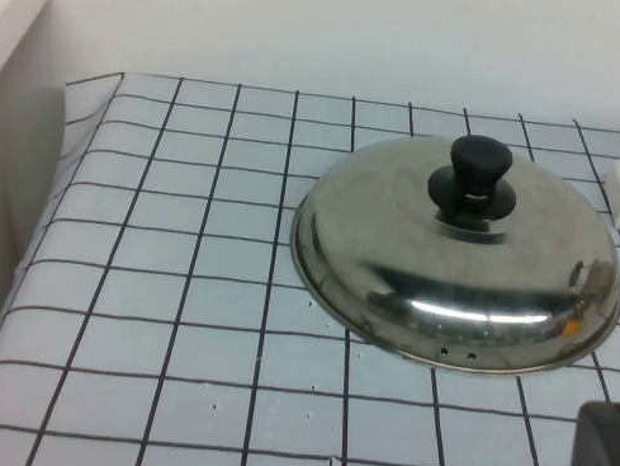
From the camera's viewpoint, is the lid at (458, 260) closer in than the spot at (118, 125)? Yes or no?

yes

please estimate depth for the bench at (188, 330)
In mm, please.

around 440 mm

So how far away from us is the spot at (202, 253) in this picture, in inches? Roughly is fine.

around 20 in

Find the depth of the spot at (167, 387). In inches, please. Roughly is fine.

around 16 in

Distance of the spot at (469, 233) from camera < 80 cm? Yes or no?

yes

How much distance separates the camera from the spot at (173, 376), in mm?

around 411 mm

